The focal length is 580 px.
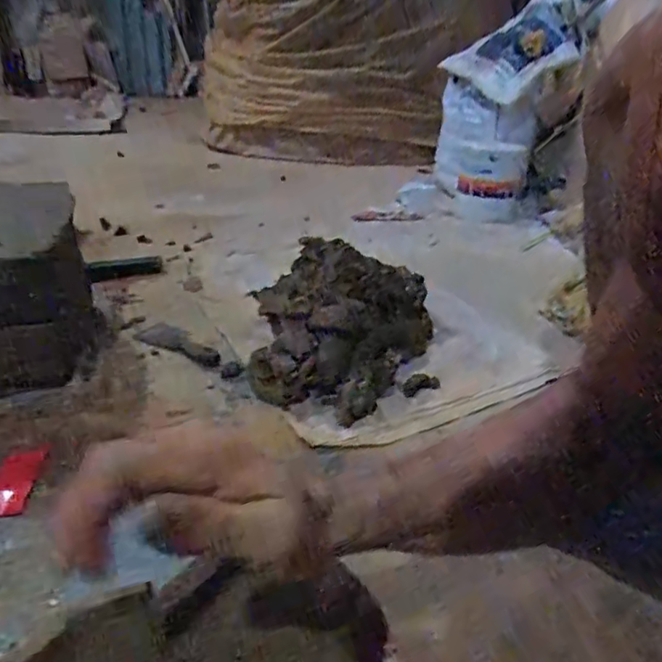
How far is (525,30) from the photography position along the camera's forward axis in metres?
1.52

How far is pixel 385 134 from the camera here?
2.06 m

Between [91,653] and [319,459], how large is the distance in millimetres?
385

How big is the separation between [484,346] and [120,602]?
0.72 m

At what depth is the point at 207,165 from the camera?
74.80 inches

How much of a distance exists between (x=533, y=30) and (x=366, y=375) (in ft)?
3.86

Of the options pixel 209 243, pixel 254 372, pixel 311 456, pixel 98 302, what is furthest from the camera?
pixel 209 243

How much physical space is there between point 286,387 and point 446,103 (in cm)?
108.9

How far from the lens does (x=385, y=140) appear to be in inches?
81.92

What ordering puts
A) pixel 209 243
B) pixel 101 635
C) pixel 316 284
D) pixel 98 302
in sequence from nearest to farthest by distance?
1. pixel 101 635
2. pixel 316 284
3. pixel 98 302
4. pixel 209 243

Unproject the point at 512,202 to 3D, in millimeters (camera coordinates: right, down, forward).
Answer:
(489, -346, 1565)

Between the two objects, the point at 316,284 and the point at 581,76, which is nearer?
the point at 316,284

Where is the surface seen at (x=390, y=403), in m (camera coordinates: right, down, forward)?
(0.083, 0.100, 0.804)

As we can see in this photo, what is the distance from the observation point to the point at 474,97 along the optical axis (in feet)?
4.93

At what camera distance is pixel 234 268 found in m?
1.32

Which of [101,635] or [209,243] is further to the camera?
[209,243]

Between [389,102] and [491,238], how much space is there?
2.511 ft

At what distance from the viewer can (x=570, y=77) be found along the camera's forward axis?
1.55 metres

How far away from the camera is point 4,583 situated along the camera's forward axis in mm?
553

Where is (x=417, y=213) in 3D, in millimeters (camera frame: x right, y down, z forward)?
(233, -314, 1553)

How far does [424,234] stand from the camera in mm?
1532

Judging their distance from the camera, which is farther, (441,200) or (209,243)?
(441,200)

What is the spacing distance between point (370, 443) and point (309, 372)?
138mm
